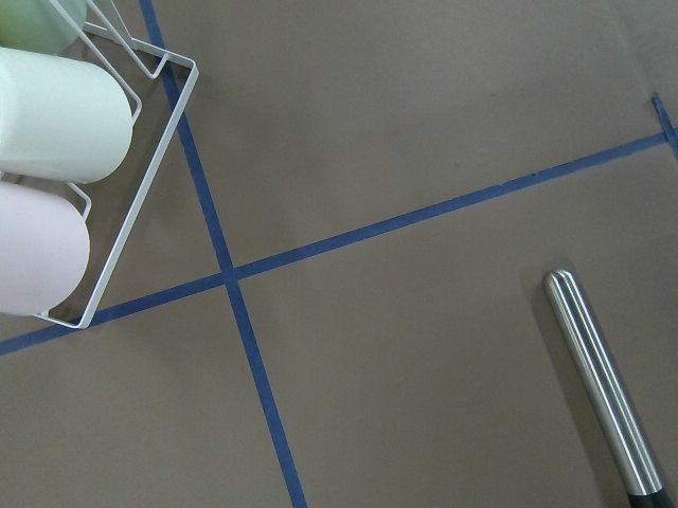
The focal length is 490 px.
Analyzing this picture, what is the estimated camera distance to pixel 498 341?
38.8 cm

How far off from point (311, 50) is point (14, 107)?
252 millimetres

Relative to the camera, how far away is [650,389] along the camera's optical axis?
390 mm

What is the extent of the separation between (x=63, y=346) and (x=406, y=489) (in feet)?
0.90

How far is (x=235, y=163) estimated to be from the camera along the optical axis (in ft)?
1.30

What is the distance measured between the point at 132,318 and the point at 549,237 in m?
0.34

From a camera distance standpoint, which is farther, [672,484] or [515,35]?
[515,35]

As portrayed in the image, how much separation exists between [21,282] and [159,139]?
17.9 centimetres

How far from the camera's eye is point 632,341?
0.40 m

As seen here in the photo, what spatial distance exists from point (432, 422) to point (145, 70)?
35.8cm

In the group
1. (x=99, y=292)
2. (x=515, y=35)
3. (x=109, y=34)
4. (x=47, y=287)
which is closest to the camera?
(x=47, y=287)

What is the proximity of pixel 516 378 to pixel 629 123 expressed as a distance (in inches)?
9.68

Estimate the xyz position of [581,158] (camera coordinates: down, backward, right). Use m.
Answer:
(-0.085, -0.421, 0.206)

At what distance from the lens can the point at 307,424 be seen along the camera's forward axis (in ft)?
1.20

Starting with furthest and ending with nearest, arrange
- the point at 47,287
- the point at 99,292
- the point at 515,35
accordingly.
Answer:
the point at 515,35, the point at 99,292, the point at 47,287

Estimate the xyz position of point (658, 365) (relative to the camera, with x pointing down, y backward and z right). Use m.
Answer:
(0.087, -0.394, 0.256)

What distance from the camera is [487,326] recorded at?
390mm

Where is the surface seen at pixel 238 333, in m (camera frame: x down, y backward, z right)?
(0.059, -0.375, -0.077)

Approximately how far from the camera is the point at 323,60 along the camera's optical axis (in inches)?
16.48

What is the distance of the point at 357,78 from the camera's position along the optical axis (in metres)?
0.42

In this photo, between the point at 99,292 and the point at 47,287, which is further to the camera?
the point at 99,292

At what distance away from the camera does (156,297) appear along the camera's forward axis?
0.38 meters
